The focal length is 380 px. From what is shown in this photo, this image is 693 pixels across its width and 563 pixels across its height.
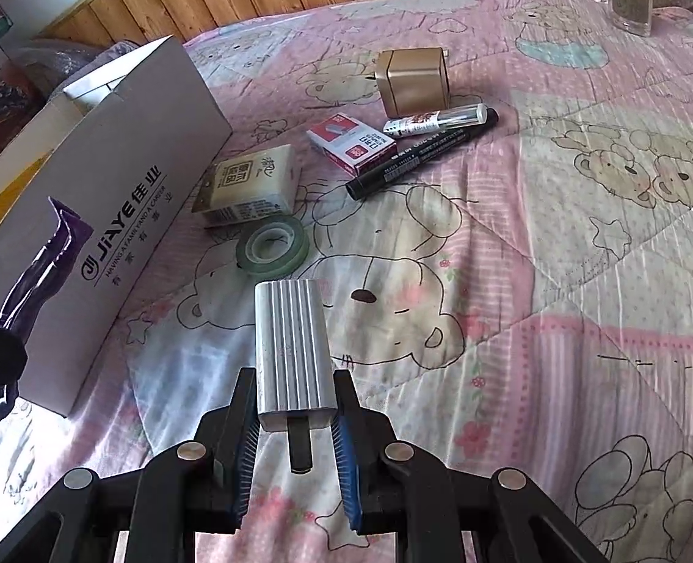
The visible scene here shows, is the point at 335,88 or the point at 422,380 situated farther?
the point at 335,88

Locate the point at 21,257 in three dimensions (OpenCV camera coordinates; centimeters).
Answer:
(-19.6, -1.5, 16.6)

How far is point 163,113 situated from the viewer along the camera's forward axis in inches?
10.20

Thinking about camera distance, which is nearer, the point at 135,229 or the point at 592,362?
the point at 592,362

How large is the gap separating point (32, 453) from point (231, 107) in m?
0.403

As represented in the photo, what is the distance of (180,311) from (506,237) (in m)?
0.213

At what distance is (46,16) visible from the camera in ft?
1.716

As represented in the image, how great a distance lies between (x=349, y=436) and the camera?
88mm

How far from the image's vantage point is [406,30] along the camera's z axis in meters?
0.389

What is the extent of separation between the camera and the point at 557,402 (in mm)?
151

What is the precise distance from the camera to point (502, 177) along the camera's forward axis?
229mm

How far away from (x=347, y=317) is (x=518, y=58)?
32.0 cm

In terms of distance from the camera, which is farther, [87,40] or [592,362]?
[87,40]

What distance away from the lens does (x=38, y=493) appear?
0.569 feet

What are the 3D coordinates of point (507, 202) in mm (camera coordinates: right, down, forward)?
(103, -49, 218)

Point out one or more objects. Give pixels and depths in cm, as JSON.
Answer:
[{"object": "small white tube", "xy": [434, 119], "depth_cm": 24.8}, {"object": "red staple box", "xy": [351, 147], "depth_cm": 25.8}, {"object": "gold cube", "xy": [409, 79], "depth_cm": 25.5}, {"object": "black marker", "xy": [422, 152], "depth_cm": 24.6}, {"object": "green tape roll", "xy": [272, 248], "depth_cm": 24.7}, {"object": "ribbed silver charger", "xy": [290, 350], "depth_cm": 10.4}]

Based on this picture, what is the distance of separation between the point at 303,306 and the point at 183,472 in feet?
0.199

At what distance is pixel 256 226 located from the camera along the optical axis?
251mm
